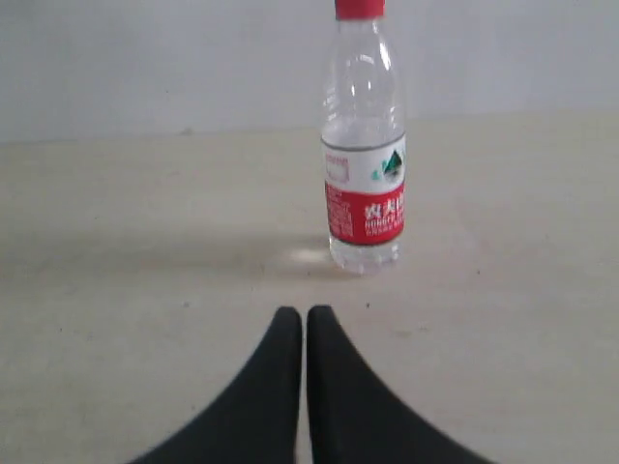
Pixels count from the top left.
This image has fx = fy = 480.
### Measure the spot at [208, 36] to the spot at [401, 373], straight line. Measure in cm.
roughly 47.9 cm

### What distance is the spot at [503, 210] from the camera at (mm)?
roughly 495 mm

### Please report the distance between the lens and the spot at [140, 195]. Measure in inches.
roughly 23.0 in

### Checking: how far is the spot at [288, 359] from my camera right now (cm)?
roughly 8.9 cm

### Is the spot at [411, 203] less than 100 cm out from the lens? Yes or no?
yes

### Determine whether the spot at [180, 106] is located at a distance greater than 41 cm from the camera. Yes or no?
yes

